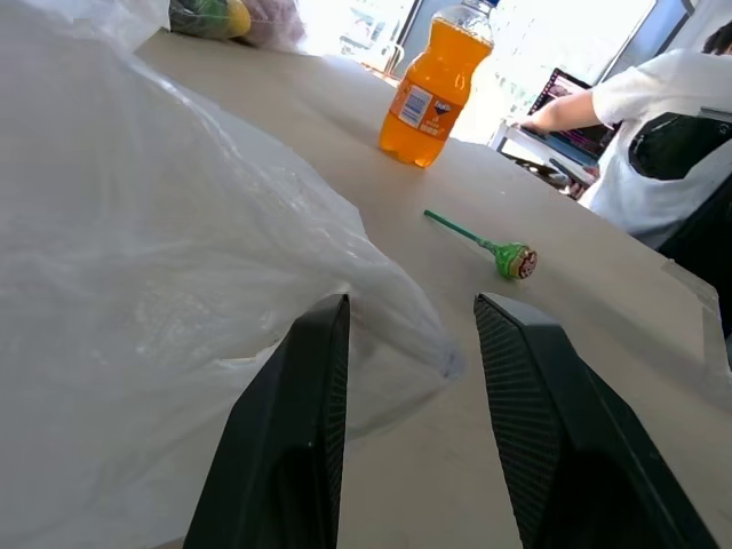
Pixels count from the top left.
Question: Which one is farther, camera-wise: pixel <301, 113> or pixel <674, 281>?
Answer: pixel <674, 281>

Question: Judging from the image, how far is pixel <674, 281> from pixel <532, 331>? Give it in centimeters. Just the number.
Answer: 53.3

Question: Please give distance of pixel <388, 143> from pixel <452, 86>. Give it in centimeters. Just the number.
Answer: 7.8

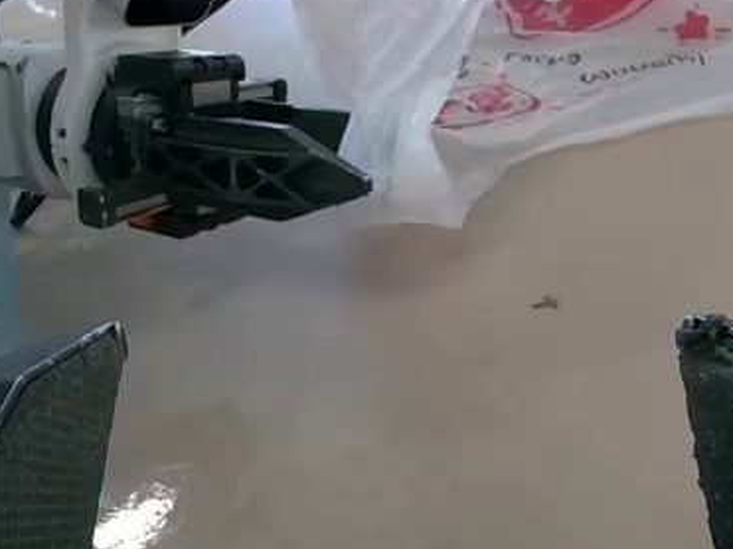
Question: Which one is farther, camera-wise: pixel <360, 156> or pixel <360, 472>?
Answer: pixel <360, 156>

Question: Judging from the image, how far is pixel <469, 208> from pixel <22, 143>? Give it in centimeters. Just the number.
Answer: 17.5

Question: Please give distance of pixel <621, 109> from pixel <360, 472>. Give it in centimeters. Just the number.
Answer: 20.2

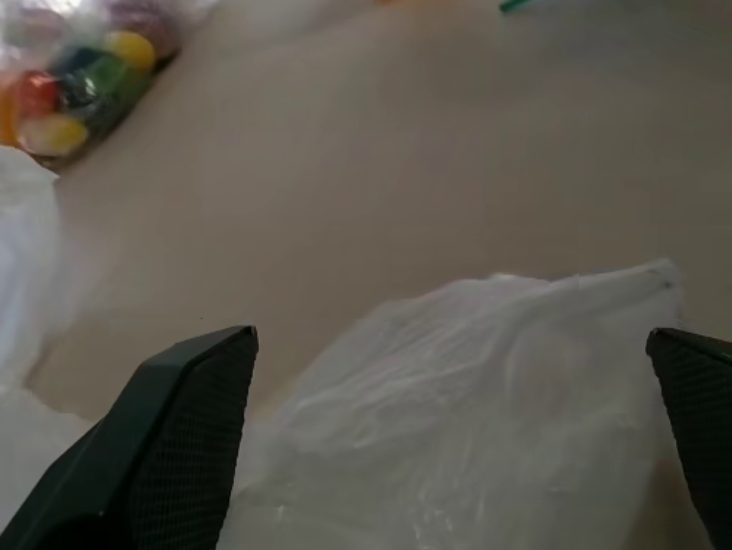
Question: Which one is farther, camera-wise: pixel <49, 18> or pixel <453, 331>?
Answer: pixel <49, 18>

Question: Judging from the image, how far is pixel <413, 513> from pixel <49, 18>? Give it in centimeters. Just the number.
Answer: 57.5

Question: Please give distance of pixel <378, 324> from pixel <637, 274>. Give it in centimeters. Just the number.
Answer: 6.1

